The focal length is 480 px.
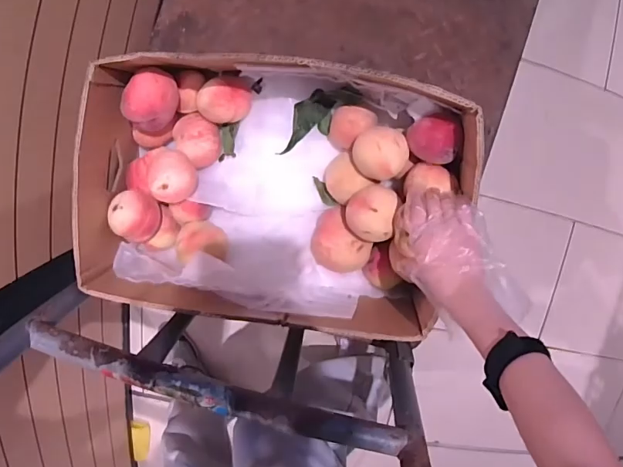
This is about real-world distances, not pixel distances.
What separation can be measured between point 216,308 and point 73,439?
0.473 m

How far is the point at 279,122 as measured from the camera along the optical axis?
0.637 m

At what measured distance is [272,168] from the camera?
2.103 ft

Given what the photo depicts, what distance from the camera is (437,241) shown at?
485 millimetres

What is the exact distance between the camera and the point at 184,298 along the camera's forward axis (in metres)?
0.599

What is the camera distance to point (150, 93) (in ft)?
1.844

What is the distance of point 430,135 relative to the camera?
55.4cm

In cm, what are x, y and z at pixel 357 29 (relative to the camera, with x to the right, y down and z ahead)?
(6.1, -31.5, 67.8)

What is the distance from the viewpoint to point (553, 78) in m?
0.868

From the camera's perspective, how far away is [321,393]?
2.167 ft

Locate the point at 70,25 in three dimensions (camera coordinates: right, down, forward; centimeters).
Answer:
(-34.6, -30.6, 56.9)

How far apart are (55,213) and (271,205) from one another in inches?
12.88

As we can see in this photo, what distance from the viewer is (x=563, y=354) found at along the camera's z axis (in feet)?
3.268

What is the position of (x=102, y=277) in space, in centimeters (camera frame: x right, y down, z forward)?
(-28.2, 4.9, 59.5)
